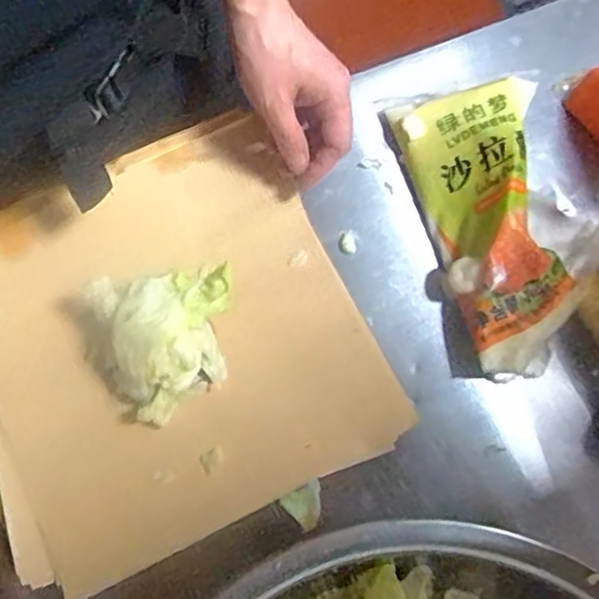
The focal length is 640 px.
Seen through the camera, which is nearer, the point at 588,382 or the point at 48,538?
the point at 48,538

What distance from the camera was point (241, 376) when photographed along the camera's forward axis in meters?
0.52

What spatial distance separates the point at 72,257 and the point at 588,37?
19.65 inches

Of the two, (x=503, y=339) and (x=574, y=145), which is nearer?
(x=503, y=339)

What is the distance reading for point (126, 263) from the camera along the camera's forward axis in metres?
0.53

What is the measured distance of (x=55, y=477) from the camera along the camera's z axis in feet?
1.61

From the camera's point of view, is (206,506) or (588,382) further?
(588,382)

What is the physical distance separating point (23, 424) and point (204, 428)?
0.14 metres

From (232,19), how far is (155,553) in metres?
0.40

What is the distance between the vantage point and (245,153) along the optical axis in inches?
22.05

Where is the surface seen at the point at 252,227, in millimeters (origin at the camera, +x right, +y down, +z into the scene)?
(-41, -62, 548)

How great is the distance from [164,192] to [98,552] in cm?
29.5

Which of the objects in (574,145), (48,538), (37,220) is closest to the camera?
(48,538)

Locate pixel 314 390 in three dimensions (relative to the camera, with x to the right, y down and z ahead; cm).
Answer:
(1.1, 7.2, 51.7)

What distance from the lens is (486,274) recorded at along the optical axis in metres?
0.52

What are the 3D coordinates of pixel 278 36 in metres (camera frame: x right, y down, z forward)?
(-0.016, -0.193, 0.457)

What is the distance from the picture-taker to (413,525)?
0.42 metres

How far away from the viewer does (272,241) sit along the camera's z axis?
54.5cm

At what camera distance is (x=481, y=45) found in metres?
0.61

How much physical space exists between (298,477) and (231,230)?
8.28 inches

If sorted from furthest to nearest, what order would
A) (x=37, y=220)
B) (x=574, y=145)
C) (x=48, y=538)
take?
1. (x=574, y=145)
2. (x=37, y=220)
3. (x=48, y=538)

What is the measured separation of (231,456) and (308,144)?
10.02 inches

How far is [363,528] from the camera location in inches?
16.56
